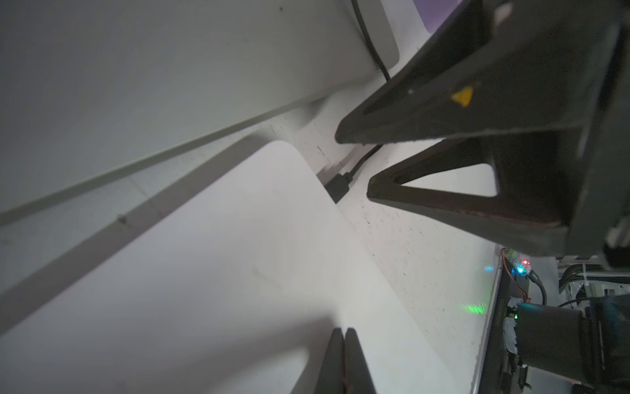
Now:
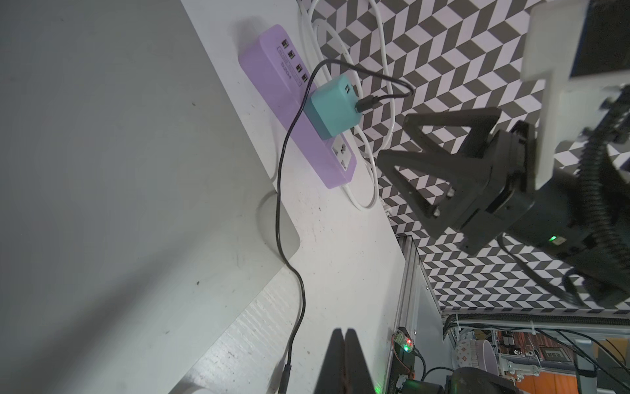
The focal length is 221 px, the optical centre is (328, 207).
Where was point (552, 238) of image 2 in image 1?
moved
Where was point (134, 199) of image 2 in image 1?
out of view
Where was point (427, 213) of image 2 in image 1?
moved
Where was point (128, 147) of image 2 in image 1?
out of view
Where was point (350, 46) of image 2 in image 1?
out of view
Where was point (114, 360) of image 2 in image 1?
[198, 46]
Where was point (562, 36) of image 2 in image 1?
out of view
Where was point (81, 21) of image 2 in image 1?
out of view
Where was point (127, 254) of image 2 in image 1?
out of view
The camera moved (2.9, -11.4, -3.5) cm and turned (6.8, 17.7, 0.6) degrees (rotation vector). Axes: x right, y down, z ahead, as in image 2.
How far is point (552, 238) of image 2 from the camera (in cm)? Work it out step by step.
In image 1: it moved, so can't triangulate
Estimated depth ≈ 15.7 cm
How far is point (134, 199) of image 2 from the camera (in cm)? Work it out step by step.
In image 1: out of view, so can't triangulate
Estimated depth ≈ 12.1 cm
